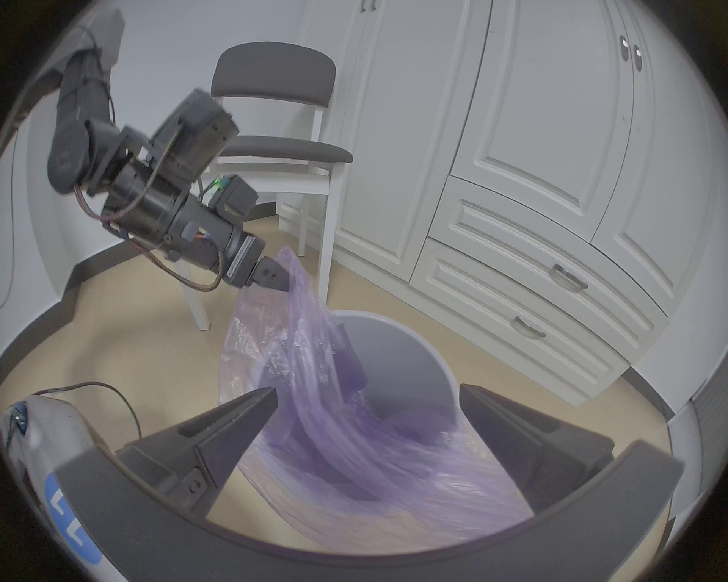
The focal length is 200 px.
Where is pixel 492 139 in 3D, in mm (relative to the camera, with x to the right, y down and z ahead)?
(309, -363, 346)

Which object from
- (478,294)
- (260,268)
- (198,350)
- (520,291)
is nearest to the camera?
(260,268)

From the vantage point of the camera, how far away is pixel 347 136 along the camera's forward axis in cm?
56.2

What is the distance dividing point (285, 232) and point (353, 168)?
556 millimetres

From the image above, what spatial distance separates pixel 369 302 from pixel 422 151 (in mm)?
499

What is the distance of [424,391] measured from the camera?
0.780 feet

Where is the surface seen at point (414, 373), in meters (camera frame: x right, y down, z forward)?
(0.070, 0.114, 0.255)

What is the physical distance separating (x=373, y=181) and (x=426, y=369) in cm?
57.2

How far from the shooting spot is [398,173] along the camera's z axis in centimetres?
52.7

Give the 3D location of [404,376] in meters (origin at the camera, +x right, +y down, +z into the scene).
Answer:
(0.058, 0.122, 0.265)

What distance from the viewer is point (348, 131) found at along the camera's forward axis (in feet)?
1.805

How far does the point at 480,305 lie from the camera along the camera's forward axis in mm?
540

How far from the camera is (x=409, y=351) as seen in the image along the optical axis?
0.856 ft

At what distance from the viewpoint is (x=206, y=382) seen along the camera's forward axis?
340 mm

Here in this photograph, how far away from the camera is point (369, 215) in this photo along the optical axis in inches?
25.55

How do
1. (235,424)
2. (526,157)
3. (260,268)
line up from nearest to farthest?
(235,424) < (260,268) < (526,157)

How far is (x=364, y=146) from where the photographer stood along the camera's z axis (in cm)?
54.8

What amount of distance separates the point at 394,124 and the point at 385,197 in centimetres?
22.9

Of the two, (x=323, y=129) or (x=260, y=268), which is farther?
(x=323, y=129)

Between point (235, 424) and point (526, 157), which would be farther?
point (526, 157)

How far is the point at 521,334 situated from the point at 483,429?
0.597 metres

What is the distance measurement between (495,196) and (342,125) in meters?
0.540

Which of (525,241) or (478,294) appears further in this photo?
(478,294)
